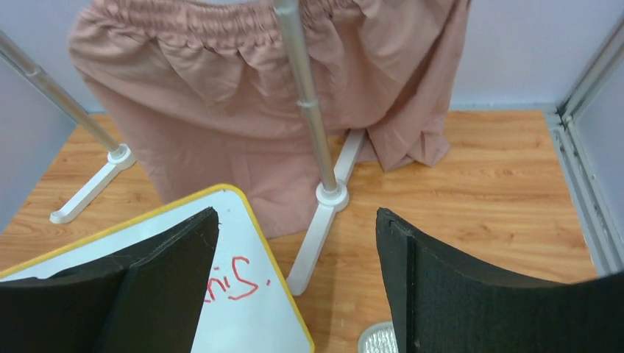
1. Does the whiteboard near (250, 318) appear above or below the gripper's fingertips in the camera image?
below
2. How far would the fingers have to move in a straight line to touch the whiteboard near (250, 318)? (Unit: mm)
299 millimetres
